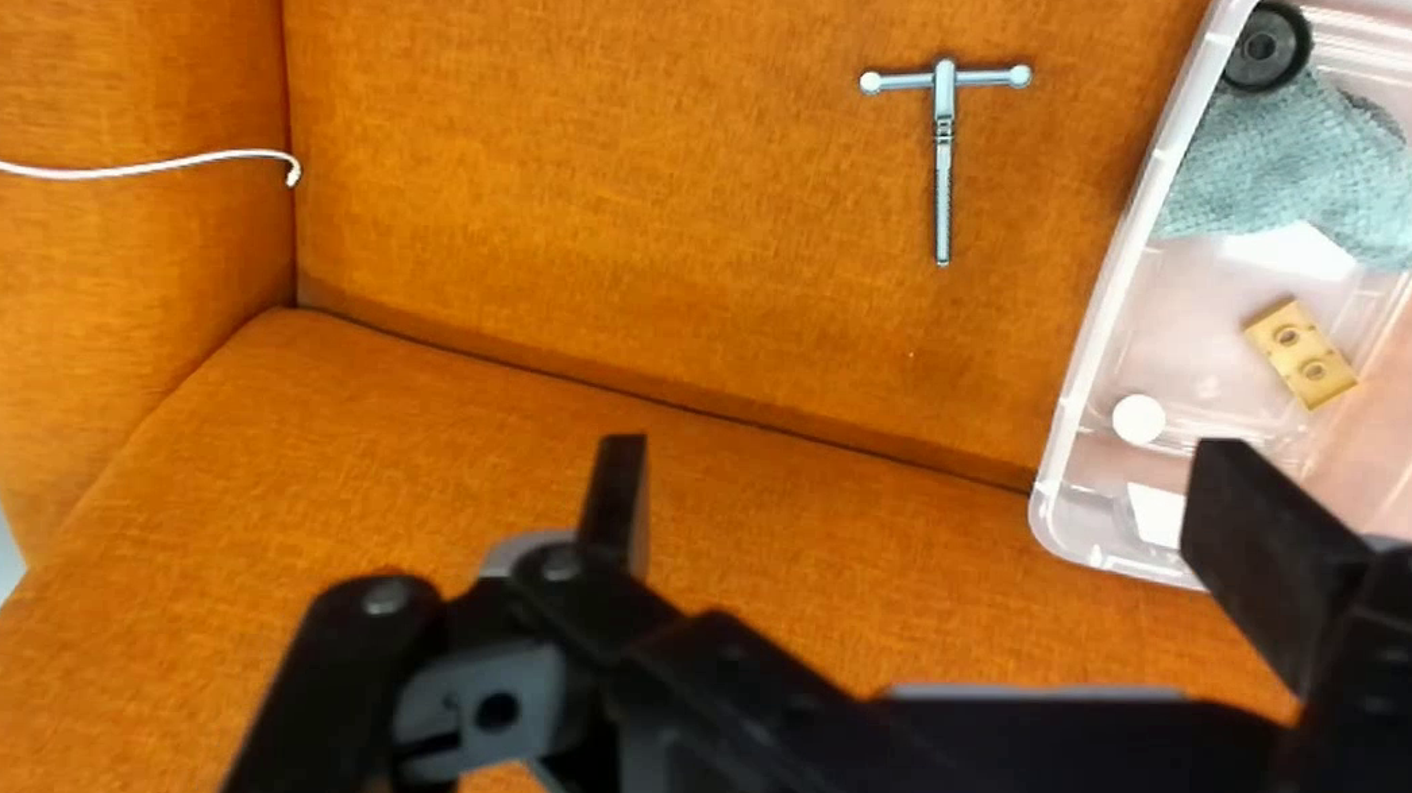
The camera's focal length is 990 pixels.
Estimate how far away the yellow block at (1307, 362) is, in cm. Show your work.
Actual span ~ 8.2 cm
Endpoints: (1265, 312), (1337, 398)
Span in pixels = sqrt((1337 - 1265)**2 + (398 - 312)**2) = 112 px
Depth = focal length * actual span / span in pixels = 990 * 8.2 / 112 = 72.5 cm
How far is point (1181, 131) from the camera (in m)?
0.54
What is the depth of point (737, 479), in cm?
77.4
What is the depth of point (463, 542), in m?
0.70
